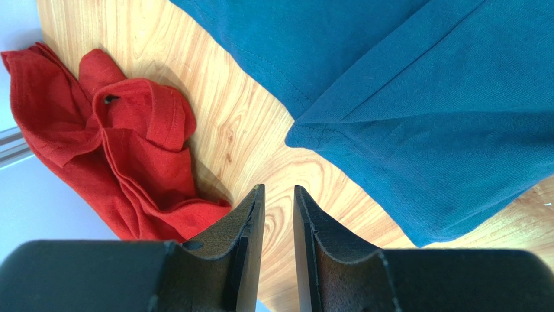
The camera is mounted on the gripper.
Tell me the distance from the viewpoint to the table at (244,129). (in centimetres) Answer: 23cm.
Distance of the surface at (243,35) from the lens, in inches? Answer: 7in.
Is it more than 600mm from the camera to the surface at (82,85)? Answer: No.
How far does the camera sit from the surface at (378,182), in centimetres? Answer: 18cm.
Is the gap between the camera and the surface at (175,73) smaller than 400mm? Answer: Yes.
